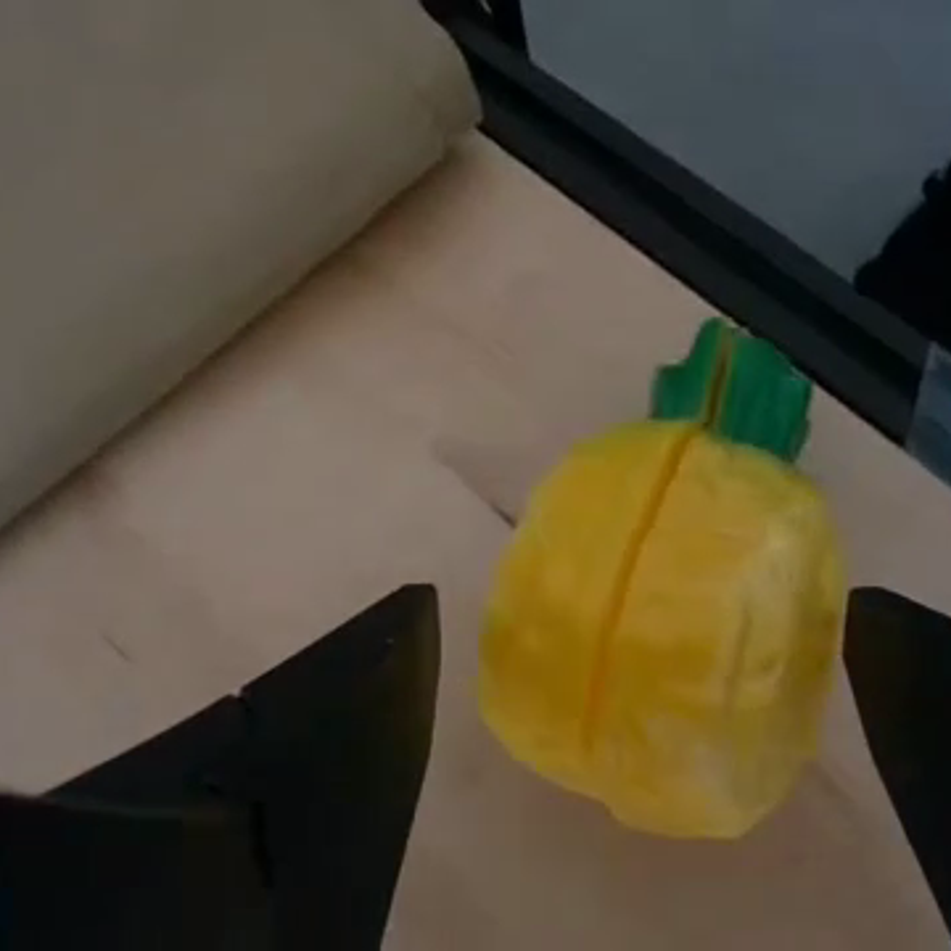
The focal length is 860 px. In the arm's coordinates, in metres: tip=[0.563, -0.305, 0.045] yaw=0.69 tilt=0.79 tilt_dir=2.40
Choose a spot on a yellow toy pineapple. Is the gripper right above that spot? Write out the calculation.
Yellow toy pineapple: at (661, 635)
Spot straight below the gripper: (647, 633)
Offset right in the image ≈ 0.002 m
Offset up in the image ≈ -0.001 m
Image right, in the arm's axes = (cos(yaw), sin(yaw)) = (cos(0.69), sin(0.69)) = (0.771, 0.637)
Image up, in the arm's axes = (-sin(yaw), cos(yaw)) = (-0.637, 0.771)
Move = offset right × image right + offset up × image up = 0.002 × (0.771, 0.637) + (-0.001) × (-0.637, 0.771) = (0.002, 0.001) m
Goal = tip + move = (0.563, -0.305) + (0.002, 0.001) = (0.565, -0.304) m
Distance to move = √(0.002² + 0.001²) = 0.002 m
Lined up (within 0.02 m)? 0.002 < 0.02, so yes
